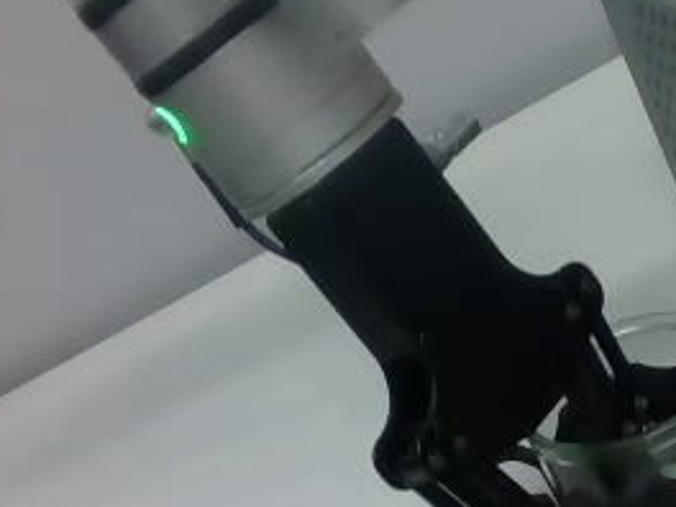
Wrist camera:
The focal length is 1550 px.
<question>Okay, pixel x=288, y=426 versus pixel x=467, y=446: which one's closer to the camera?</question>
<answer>pixel x=467, y=446</answer>
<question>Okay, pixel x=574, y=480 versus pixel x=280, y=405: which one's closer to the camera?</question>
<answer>pixel x=574, y=480</answer>
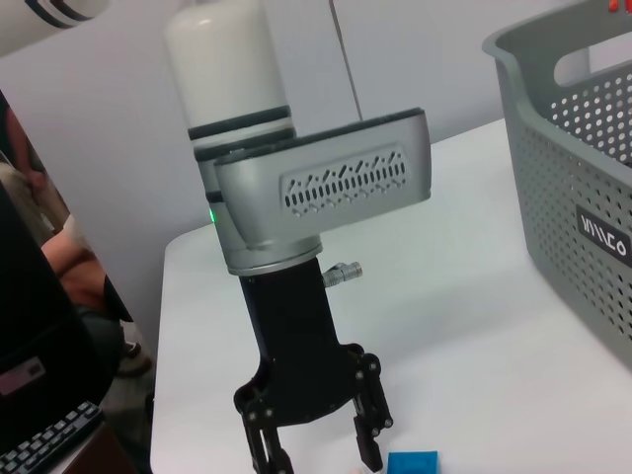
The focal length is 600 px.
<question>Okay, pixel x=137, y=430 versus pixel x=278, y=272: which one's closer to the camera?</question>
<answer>pixel x=278, y=272</answer>
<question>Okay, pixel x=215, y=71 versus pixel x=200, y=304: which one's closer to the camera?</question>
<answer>pixel x=215, y=71</answer>
